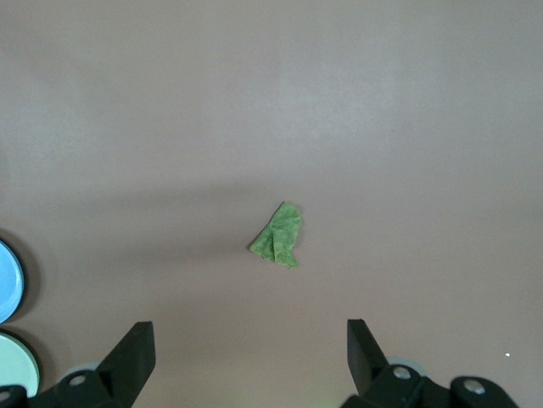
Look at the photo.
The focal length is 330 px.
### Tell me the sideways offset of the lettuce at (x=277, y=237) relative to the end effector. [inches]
0.9 inches to the right.

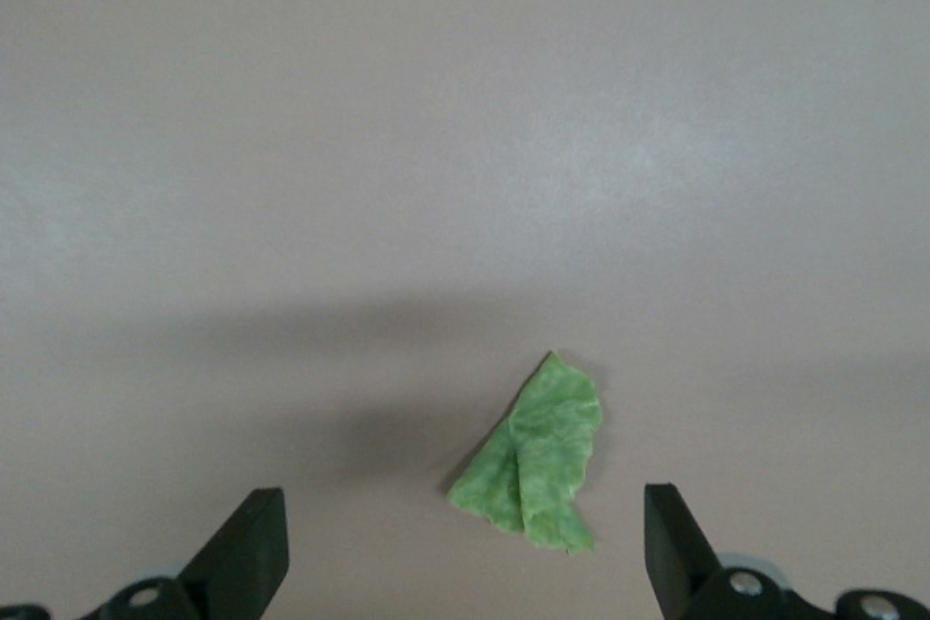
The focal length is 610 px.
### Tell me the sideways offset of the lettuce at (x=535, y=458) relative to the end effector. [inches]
1.2 inches to the right.

